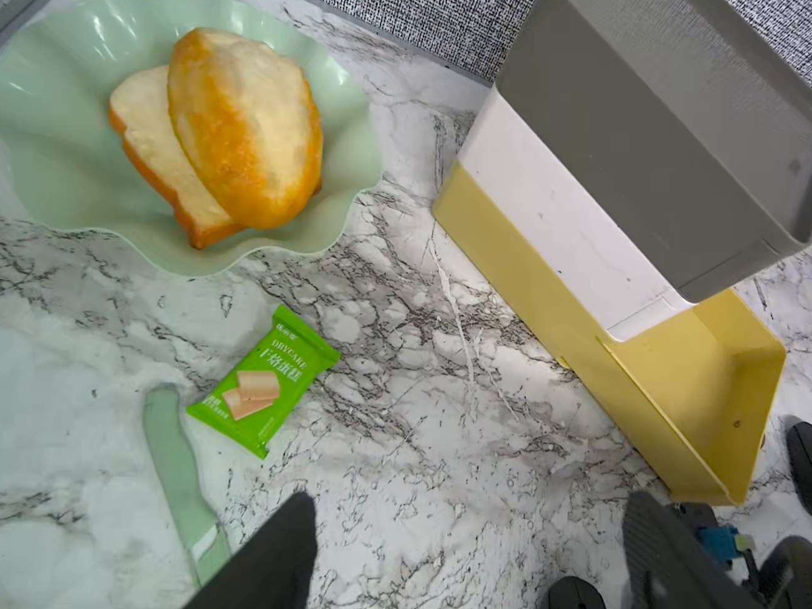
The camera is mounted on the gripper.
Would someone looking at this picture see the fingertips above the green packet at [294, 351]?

no

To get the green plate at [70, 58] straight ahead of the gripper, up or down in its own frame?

up

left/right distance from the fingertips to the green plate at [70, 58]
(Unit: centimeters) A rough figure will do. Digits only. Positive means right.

-25

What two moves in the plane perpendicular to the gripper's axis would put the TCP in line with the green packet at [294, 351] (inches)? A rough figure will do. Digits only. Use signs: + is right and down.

[-4, 3]

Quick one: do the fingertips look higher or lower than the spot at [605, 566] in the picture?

higher

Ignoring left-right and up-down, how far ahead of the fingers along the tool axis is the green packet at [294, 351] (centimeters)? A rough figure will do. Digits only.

17

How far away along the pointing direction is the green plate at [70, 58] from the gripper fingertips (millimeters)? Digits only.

243

